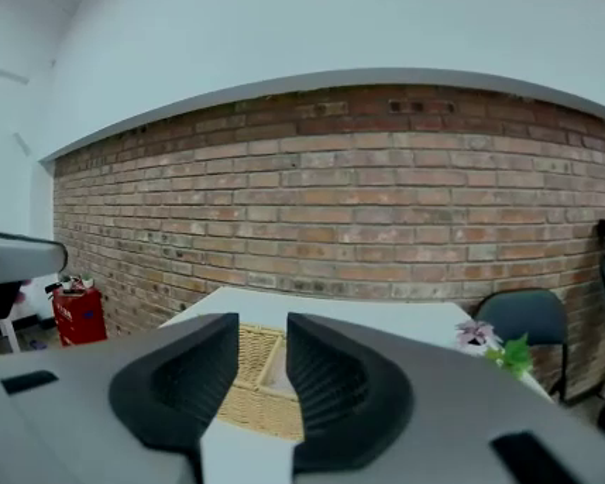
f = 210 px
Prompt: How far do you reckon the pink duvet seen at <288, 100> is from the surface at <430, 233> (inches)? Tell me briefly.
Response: I don't see a pink duvet.

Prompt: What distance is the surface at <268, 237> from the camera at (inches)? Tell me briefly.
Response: The surface at <268, 237> has a depth from the camera of 27.6 inches.

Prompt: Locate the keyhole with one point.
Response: I can't tell, because I don't see any keyhole.

